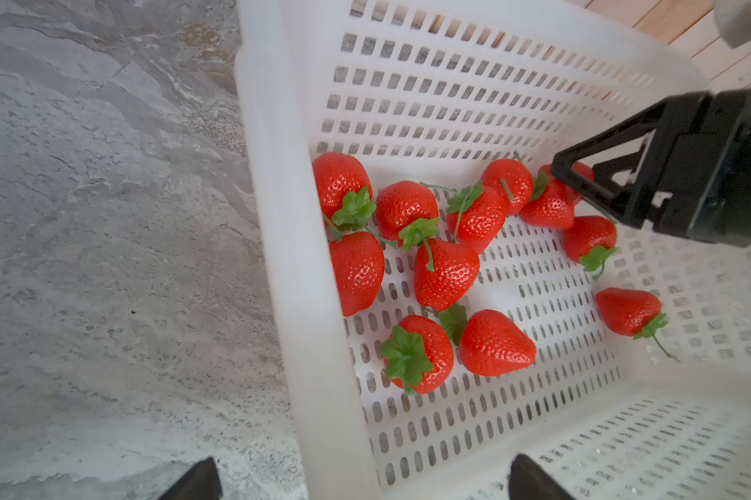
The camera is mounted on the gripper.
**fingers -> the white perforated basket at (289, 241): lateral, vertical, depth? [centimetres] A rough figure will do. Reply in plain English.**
It needs 2 cm left, 6 cm up and 2 cm forward.

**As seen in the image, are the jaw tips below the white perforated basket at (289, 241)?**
Yes.

